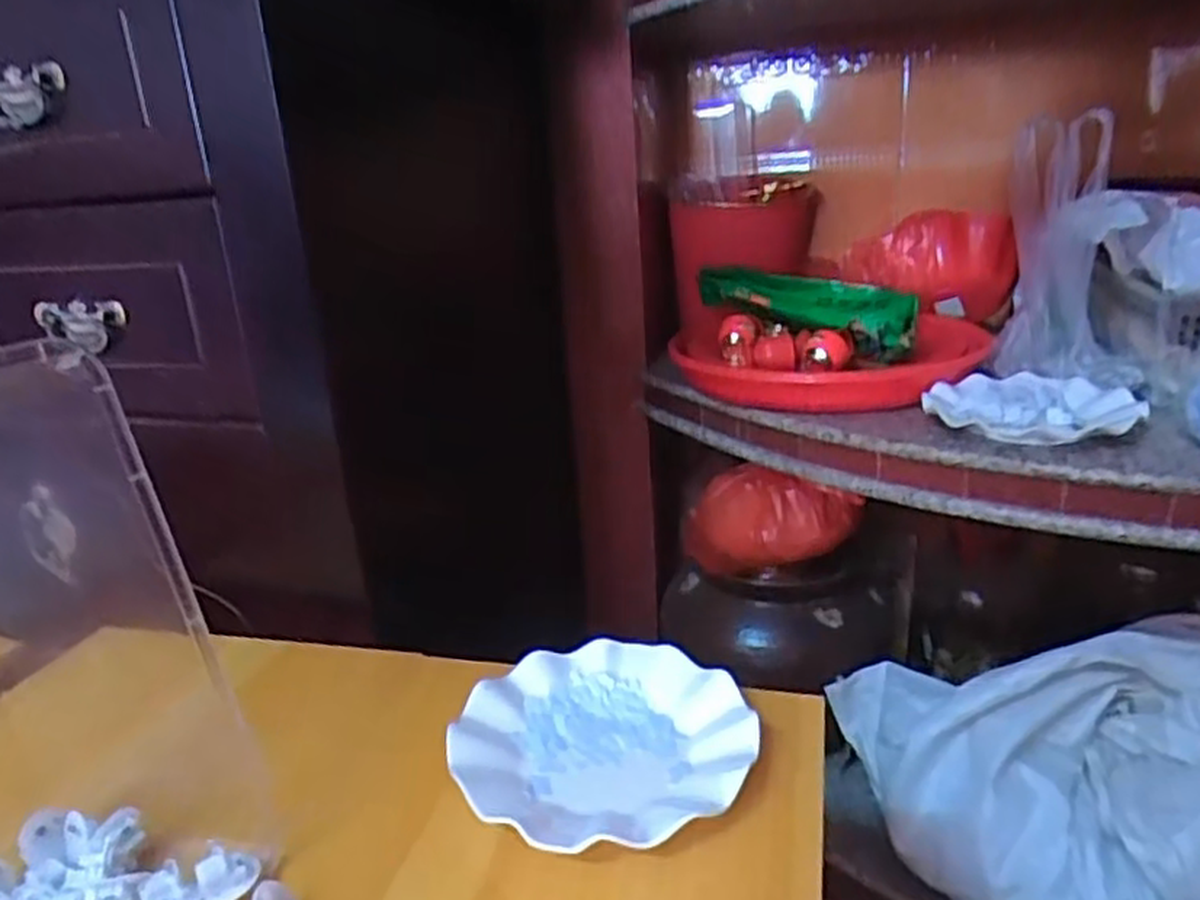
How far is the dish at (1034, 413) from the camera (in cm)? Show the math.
Endpoints: (921, 399), (1148, 417)
Physical size ≈ 21.5 cm
Size in the image = √((1148 - 921)² + (417 - 399)²) = 228 px
Focal length ≈ 860 px
Depth = focal length × physical size / size in the image = 860 × 21.5 / 228 = 81.1 cm
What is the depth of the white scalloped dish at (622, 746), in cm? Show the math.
Endpoints: (445, 742), (761, 742)
Physical size ≈ 19.7 cm
Size in the image = 761 - 445 = 316 px
Depth = focal length × physical size / size in the image = 860 × 19.7 / 316 = 53.6 cm
